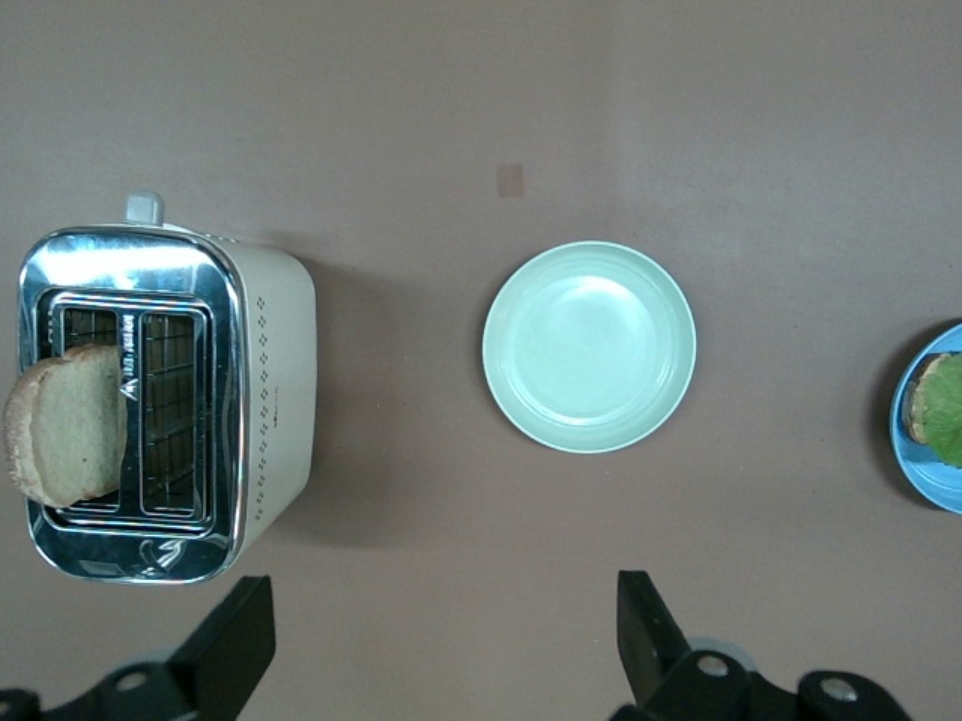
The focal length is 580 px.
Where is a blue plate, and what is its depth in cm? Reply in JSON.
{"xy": [937, 479], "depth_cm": 56.8}
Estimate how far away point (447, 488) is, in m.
0.58
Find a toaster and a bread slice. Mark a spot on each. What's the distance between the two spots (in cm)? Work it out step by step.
Toaster: pixel (205, 314), depth ≈ 38.2 cm
Bread slice: pixel (65, 413), depth ≈ 37.1 cm
Offset in the image plane ≈ 10.8 cm
Depth offset = 38.2 - 37.1 = 1.1 cm
Straight-line distance = sqrt(offset in the image plane^2 + depth offset^2) = sqrt(10.8^2 + 1.1^2) = 10.9 cm
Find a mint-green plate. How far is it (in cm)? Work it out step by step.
Position in the image: (589, 329)
Edge pixels: (483, 346), (695, 346)
Apparent span = 695 - 483 = 212 px
True span ≈ 19.9 cm
Distance = focal length * true span / apparent span = 580 * 19.9 / 212 = 54.4 cm
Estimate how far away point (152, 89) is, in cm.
53.5
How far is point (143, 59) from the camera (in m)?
0.53
